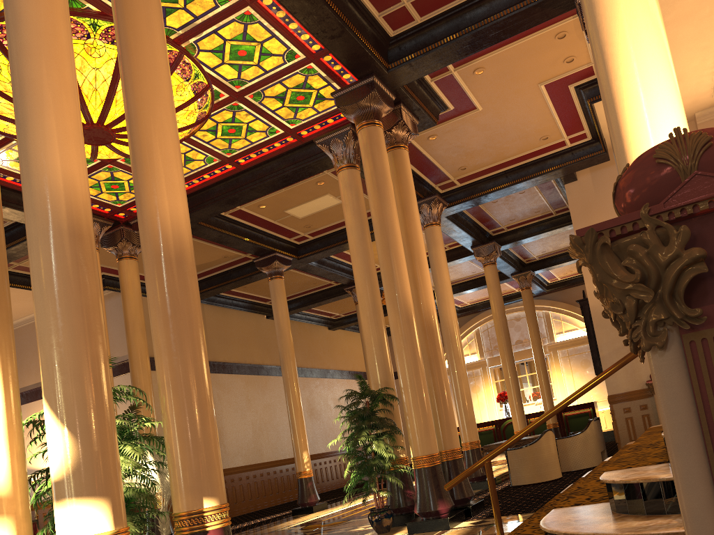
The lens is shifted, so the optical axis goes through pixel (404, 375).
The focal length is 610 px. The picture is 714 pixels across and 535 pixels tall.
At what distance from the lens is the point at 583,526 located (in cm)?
250

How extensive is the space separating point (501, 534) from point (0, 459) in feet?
12.4

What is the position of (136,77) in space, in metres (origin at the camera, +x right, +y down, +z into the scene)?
(-1.94, -2.12, 4.30)

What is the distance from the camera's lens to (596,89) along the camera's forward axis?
31.5 feet

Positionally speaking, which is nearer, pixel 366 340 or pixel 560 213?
pixel 366 340

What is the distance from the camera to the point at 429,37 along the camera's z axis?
25.0 feet

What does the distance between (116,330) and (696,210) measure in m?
15.9

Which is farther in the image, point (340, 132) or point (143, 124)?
point (340, 132)

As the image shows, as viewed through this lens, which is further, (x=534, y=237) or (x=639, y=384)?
(x=534, y=237)

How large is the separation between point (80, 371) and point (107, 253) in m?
10.9

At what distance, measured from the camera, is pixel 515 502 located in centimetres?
870

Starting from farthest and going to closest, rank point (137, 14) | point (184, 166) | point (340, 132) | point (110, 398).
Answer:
point (184, 166)
point (340, 132)
point (137, 14)
point (110, 398)

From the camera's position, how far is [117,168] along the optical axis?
9.58 m

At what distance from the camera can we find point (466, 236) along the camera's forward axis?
15047mm

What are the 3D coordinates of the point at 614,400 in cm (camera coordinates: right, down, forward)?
(425, 50, 1227)

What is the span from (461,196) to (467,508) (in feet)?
24.0

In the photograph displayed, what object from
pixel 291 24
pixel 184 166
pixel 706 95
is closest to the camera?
pixel 291 24

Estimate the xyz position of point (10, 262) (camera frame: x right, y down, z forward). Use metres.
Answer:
(-8.08, -2.30, 12.39)

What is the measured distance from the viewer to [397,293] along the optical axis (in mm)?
7788

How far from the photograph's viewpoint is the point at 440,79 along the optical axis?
8802 millimetres

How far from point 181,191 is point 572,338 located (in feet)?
68.5

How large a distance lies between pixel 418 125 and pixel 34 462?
13.5 metres

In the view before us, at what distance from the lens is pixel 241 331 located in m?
18.4
